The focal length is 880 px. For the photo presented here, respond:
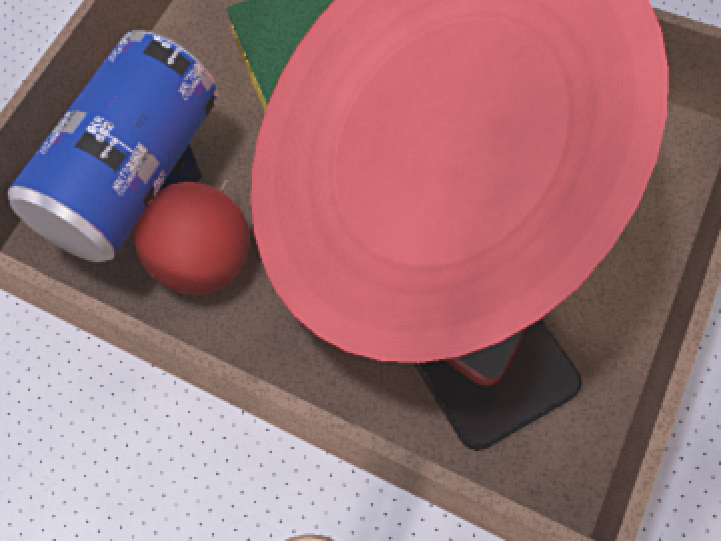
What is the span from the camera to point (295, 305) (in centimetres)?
46.0

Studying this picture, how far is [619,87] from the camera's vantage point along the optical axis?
390 mm

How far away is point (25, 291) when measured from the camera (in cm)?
49.9

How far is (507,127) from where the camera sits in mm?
429

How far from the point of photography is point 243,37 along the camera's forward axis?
21.72 inches

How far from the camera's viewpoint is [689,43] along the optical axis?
1.683 feet

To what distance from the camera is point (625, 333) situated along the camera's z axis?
0.513 meters

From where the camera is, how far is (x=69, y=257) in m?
0.543
